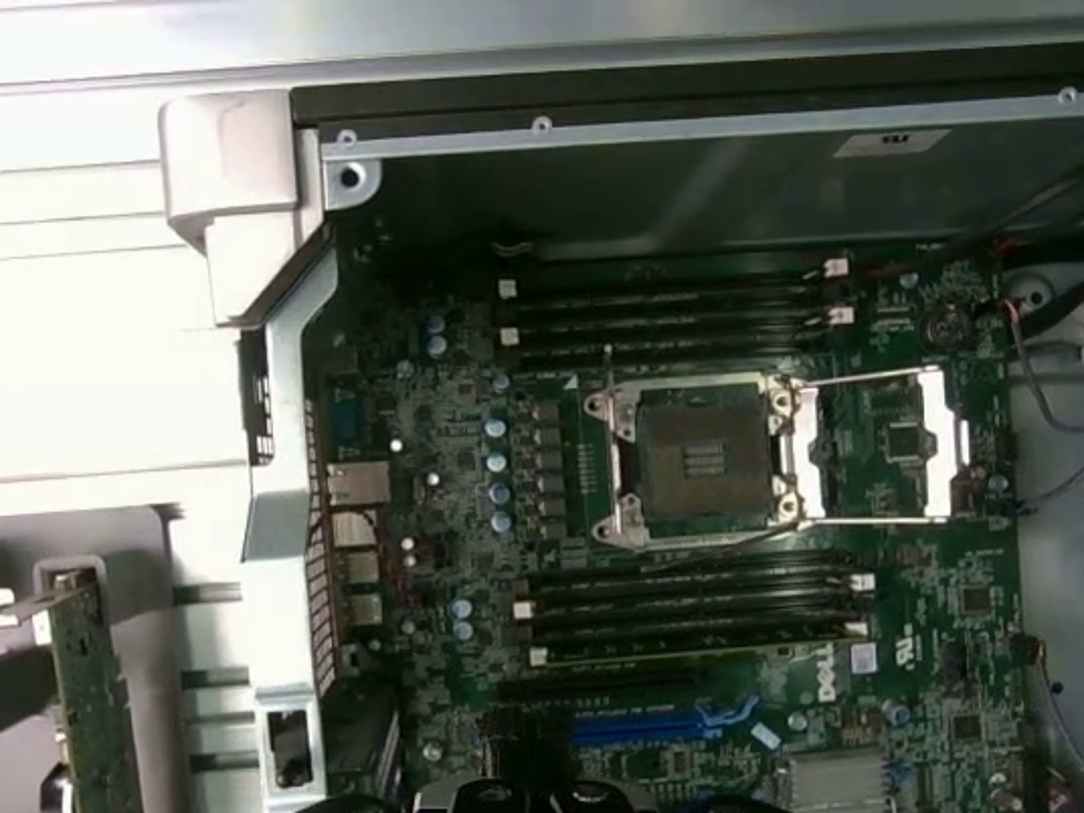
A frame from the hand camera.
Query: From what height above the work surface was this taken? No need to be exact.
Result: 37 centimeters.
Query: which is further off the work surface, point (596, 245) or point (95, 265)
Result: Point (596, 245).
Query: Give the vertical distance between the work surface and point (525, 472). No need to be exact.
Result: 2 centimeters.
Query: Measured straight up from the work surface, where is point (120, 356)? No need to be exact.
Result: 0 centimeters.
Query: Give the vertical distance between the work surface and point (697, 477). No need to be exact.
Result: 2 centimeters.
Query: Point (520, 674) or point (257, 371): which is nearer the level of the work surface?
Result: Point (520, 674).
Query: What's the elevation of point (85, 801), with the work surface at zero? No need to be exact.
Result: 7 centimeters.
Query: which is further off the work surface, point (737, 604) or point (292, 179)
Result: Point (292, 179).
